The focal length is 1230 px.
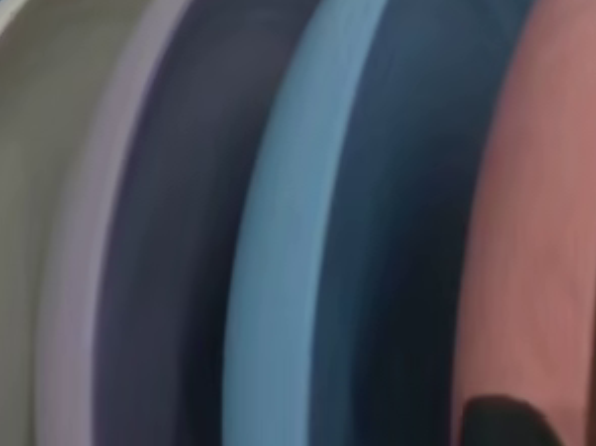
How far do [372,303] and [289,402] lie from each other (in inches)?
1.26

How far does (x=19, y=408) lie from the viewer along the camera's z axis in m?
0.246

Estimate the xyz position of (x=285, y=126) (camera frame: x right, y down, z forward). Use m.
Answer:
(-0.002, -0.015, 0.193)

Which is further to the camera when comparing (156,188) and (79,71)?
(79,71)

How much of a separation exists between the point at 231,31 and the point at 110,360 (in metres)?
0.074

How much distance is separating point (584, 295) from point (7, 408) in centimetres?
13.4

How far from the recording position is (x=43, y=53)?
0.253 meters

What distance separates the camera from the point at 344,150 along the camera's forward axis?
18.7cm

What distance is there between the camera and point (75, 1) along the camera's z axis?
0.260 m

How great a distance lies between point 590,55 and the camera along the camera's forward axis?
16.5cm

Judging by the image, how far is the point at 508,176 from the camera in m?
0.163

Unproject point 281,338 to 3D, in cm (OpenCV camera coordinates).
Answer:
(-0.2, 1.7, 18.1)

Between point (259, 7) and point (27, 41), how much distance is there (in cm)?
4.8

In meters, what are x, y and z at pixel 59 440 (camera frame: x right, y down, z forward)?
(-0.038, 0.035, 0.198)

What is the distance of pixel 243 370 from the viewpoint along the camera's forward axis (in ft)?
0.608

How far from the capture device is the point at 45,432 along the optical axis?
7.92 inches

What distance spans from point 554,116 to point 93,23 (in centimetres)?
13.2

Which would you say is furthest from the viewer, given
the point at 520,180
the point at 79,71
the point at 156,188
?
the point at 79,71

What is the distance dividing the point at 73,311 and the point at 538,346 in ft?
0.263

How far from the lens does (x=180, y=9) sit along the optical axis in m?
0.225

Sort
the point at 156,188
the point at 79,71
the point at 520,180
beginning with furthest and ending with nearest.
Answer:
the point at 79,71 > the point at 156,188 > the point at 520,180

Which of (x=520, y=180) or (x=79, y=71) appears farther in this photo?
(x=79, y=71)
